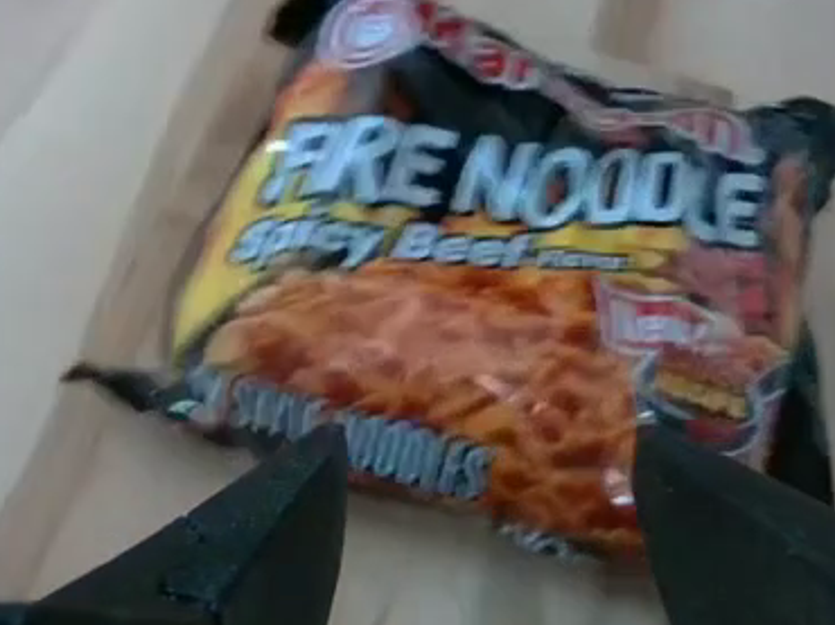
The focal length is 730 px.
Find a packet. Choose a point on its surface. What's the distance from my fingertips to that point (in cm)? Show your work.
Where the fingertips would meet: at (493, 455), depth ≈ 11.0 cm
Packet: at (493, 285), depth ≈ 12.9 cm
Ahead = object depth − fingertip depth = 12.9 − 11.0 = 1.9 cm
Right of the fingertips ≈ 0.2 cm
Down from the fingertips ≈ -2.6 cm
Total distance = √(ahead² + right² + down²) = √(1.9² + 0.2² + (-2.6)²) = 3.2 cm
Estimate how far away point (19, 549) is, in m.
0.136
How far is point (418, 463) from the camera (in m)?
0.122
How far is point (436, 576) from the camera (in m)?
0.141
